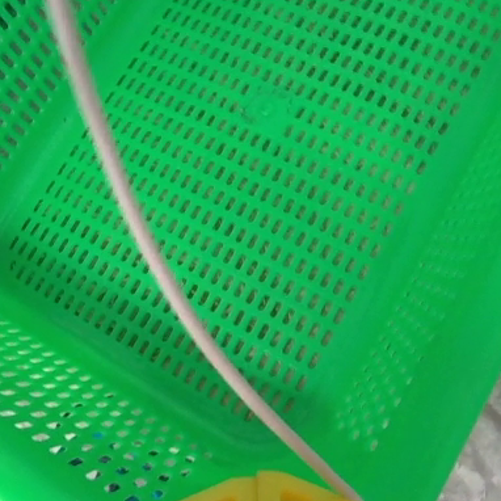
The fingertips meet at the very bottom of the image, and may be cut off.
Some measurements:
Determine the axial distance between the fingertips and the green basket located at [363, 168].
Approx. 18.1 cm

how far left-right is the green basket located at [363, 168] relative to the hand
5.4 cm to the right

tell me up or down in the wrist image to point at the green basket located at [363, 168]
Up

